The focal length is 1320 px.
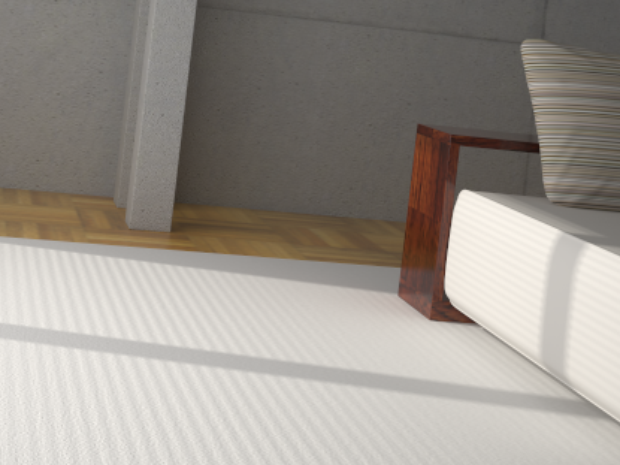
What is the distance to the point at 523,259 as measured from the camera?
4.47 metres

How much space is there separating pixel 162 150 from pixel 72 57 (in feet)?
3.59

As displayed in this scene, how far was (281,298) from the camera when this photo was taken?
526 cm

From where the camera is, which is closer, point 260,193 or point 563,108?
point 563,108

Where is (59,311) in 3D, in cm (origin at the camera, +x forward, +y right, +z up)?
(459, -86, -27)

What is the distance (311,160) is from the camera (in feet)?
24.5

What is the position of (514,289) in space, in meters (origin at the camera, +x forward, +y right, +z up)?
(4.52, 0.68, -0.18)

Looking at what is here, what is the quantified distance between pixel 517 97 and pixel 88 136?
8.14 feet

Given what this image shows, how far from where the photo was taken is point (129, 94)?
6.83 m

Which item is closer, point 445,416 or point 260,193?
point 445,416

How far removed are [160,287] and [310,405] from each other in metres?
1.41

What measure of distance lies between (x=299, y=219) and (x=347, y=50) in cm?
99

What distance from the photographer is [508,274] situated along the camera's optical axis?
180 inches

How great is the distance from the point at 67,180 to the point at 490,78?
97.6 inches

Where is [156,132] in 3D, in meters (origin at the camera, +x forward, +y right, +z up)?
(6.27, -0.73, 0.47)

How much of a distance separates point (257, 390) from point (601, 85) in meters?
1.94

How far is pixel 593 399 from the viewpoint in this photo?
158 inches

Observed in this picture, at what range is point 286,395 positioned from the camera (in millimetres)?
3976

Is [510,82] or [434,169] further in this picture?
[510,82]

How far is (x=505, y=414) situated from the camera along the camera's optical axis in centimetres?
408

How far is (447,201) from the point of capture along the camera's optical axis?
5.14 m

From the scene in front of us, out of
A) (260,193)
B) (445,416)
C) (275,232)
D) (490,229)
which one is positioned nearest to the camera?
(445,416)

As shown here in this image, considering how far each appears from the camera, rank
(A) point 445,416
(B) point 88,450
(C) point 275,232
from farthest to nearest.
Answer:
(C) point 275,232
(A) point 445,416
(B) point 88,450
